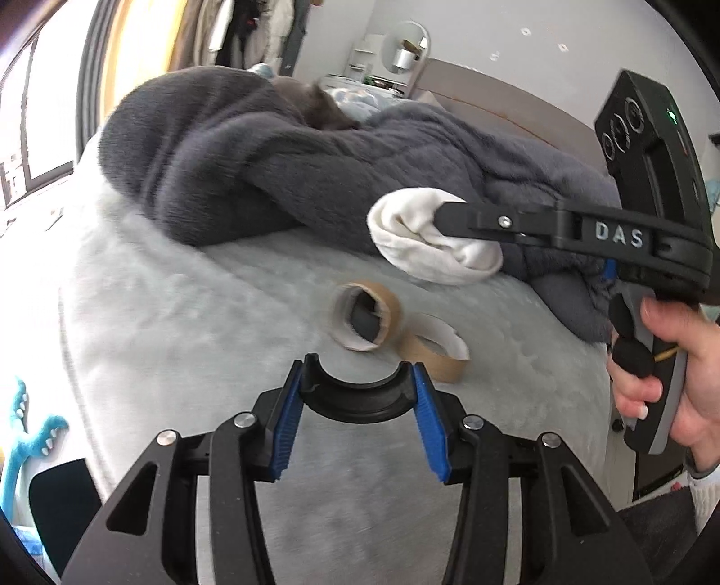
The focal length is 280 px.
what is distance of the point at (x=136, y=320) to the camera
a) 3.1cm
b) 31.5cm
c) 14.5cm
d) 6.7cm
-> c
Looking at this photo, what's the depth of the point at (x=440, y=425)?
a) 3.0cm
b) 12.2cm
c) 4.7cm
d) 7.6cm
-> d
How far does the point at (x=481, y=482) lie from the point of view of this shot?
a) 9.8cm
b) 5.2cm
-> b
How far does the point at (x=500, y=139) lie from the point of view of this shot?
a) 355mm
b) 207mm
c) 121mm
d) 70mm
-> a
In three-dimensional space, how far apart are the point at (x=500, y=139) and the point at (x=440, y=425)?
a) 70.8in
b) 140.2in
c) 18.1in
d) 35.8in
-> c
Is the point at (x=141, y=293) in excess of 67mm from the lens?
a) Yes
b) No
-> a
